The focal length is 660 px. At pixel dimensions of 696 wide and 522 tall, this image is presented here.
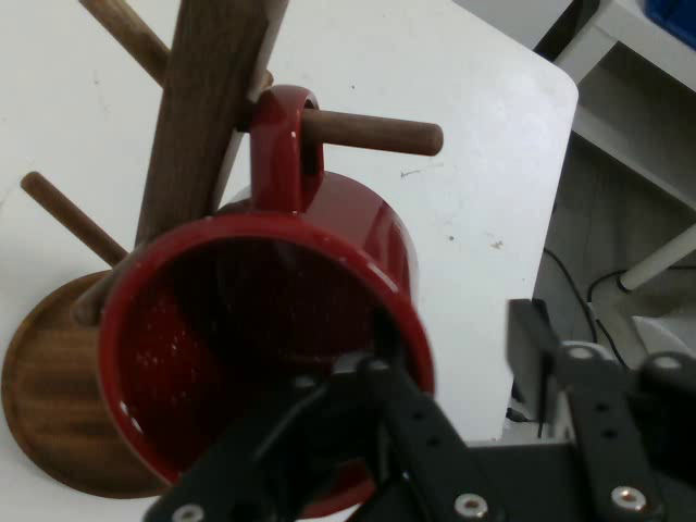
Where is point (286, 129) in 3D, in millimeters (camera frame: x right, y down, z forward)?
(-17, -37, 185)

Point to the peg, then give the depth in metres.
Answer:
(370,131), 0.192 metres

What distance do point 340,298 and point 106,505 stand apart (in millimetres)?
215

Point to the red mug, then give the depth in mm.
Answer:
(261, 327), 253 mm

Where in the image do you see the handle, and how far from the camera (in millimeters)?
[285,147], 183 millimeters

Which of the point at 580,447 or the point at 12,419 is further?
the point at 12,419

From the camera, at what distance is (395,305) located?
0.560 ft

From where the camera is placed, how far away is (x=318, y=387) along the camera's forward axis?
14.2cm

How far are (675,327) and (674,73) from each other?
1.712 feet

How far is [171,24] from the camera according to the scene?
1.828ft

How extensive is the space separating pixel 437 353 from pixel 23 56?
377 mm

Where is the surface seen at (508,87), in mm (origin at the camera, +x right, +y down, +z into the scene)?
(169, -183, 700)

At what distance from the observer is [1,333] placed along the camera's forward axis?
38.9cm

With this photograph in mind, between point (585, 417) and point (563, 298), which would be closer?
point (585, 417)

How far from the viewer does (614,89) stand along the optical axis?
4.966 ft

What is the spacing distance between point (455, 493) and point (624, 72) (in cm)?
167.2

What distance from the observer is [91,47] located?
51.0 cm

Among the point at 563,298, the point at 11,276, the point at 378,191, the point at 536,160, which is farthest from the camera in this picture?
the point at 563,298

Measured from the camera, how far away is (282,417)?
13.0cm

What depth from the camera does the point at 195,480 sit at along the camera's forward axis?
11.1 cm
